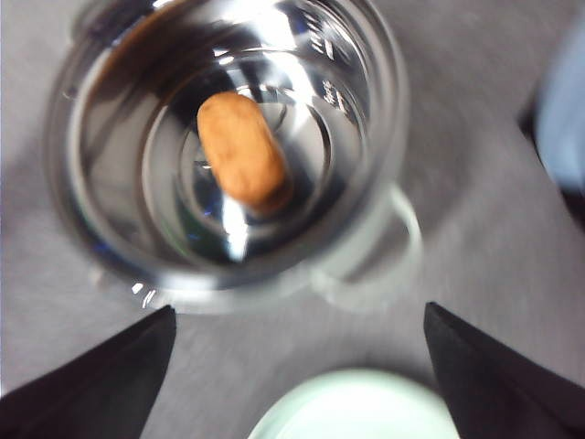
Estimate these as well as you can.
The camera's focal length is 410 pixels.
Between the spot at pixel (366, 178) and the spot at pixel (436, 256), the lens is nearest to the spot at pixel (366, 178).
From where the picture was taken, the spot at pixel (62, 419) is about 7 centimetres away.
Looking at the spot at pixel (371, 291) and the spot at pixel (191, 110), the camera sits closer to the spot at pixel (371, 291).
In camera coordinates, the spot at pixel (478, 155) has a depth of 36 centimetres.
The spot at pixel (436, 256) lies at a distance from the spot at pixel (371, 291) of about 13 centimetres.
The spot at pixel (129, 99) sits 32 centimetres from the camera.
